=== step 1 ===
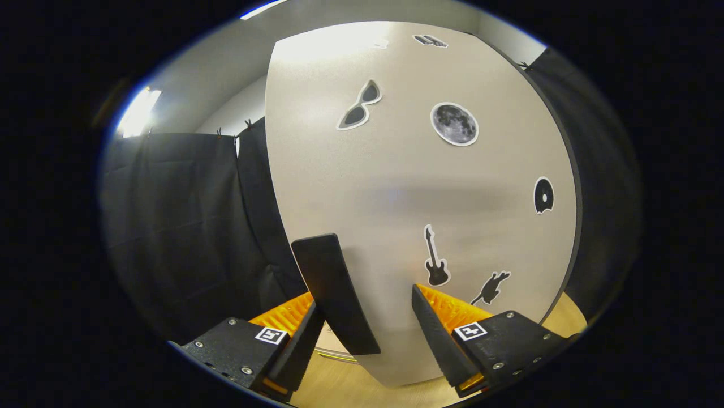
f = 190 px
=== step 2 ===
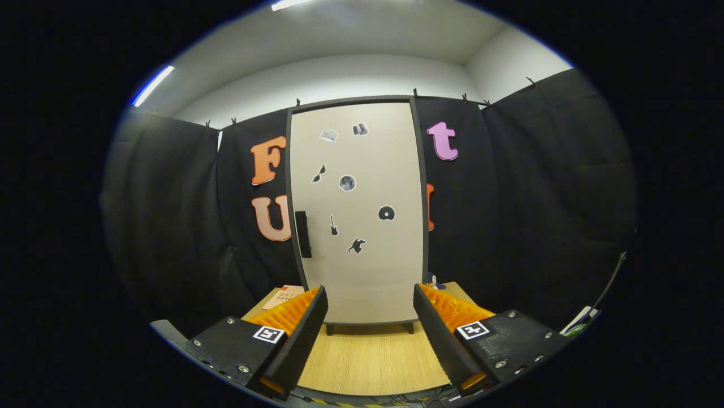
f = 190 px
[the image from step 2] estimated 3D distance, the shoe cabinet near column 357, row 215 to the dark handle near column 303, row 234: 14.1 centimeters
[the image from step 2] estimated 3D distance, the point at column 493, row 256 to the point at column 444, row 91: 145.6 centimeters
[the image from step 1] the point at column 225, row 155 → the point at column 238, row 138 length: 19.6 centimeters
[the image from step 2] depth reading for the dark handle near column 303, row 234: 42.8 centimeters
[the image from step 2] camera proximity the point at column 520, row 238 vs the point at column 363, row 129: the point at column 363, row 129
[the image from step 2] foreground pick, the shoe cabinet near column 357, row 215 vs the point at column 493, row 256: the shoe cabinet near column 357, row 215
